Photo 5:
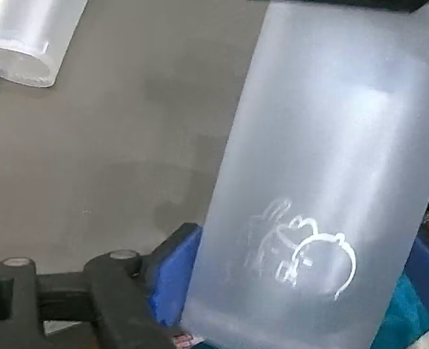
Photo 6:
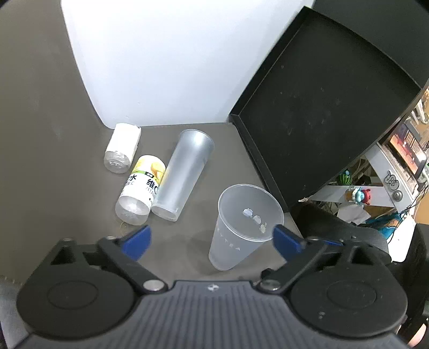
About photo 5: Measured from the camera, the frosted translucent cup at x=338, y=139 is 4.4 in away.
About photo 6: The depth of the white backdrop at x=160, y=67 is 15.0 in.
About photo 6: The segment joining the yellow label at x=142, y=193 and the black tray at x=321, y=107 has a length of 15.3 in.
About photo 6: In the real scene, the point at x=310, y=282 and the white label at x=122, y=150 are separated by 14.6 in, point to point.
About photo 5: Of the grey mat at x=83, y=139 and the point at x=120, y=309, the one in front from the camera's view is the point at x=120, y=309.
